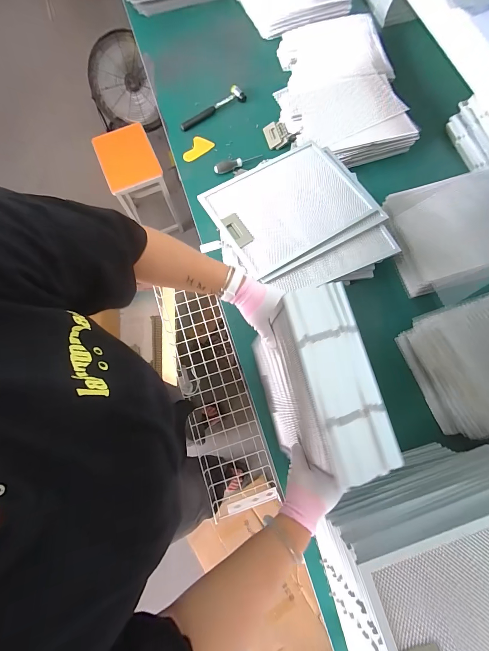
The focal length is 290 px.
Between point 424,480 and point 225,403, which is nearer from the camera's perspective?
point 424,480

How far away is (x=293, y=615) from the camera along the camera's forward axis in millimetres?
1161

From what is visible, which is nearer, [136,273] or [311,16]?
[136,273]

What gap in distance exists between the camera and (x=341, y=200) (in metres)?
0.69

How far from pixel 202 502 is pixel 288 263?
62.7cm

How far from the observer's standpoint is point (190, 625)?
0.32 meters

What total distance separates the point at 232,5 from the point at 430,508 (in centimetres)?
160.8

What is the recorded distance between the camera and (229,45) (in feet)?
3.62

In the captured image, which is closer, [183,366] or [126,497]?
[126,497]

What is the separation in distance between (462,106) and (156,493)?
4.059 feet

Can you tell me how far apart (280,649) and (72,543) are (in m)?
1.47

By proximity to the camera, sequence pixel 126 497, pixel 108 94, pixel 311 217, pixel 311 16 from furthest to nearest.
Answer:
pixel 108 94 > pixel 311 16 > pixel 311 217 > pixel 126 497

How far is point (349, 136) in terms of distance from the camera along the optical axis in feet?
2.73

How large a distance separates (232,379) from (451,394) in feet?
1.86

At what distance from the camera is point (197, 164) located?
3.031 ft

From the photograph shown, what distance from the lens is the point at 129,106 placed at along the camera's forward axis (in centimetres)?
168.8

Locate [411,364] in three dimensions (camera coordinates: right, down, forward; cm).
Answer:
(42.4, 9.9, 73.5)

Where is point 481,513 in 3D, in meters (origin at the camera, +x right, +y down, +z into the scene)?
(0.274, 0.217, 0.334)

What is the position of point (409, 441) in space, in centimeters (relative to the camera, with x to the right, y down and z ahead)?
(38.7, 27.1, 67.7)

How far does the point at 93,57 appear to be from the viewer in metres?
1.56

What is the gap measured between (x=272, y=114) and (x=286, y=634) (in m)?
1.92

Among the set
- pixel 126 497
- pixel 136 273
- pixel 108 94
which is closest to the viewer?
pixel 126 497

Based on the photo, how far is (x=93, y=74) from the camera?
1559 mm
